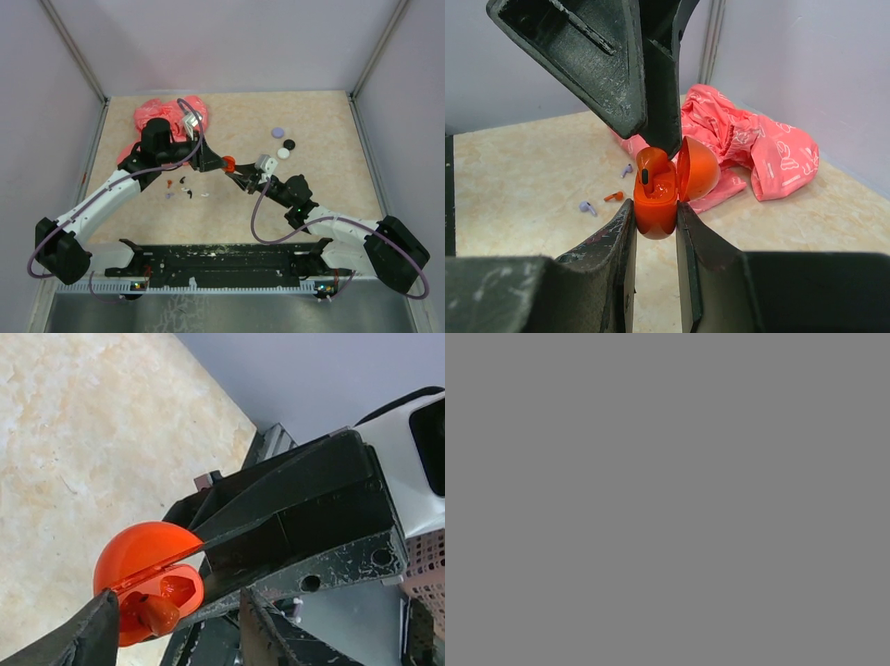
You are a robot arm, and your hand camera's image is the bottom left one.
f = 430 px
(1) Does the charging case at [140, 554] appear on the left or right relative to the tool tip?
Solution: Pretty sure it's left.
